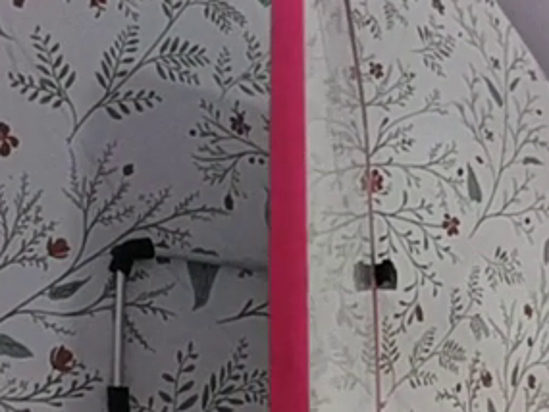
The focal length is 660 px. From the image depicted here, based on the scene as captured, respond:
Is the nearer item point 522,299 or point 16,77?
point 16,77

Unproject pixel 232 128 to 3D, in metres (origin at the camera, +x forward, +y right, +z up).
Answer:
(0.384, -0.025, 0.046)

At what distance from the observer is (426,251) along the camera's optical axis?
17.55 inches

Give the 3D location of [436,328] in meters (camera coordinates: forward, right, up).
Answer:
(0.429, 0.109, -0.083)

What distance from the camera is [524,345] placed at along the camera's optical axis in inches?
18.81

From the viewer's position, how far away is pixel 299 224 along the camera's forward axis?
106 millimetres

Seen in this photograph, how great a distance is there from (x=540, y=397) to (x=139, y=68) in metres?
0.381

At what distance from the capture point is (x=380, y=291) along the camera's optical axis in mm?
411

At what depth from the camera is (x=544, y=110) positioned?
0.601m

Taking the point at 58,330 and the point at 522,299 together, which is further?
the point at 522,299

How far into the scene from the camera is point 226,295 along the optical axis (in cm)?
34.9

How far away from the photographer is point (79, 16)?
34.8 cm

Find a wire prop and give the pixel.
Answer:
(116, 393)

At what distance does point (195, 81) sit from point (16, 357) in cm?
18.7

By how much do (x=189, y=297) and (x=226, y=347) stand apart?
0.033 meters

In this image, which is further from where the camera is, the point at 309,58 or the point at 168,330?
the point at 168,330

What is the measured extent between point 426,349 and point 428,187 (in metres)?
0.118

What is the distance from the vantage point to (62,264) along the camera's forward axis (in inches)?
11.98
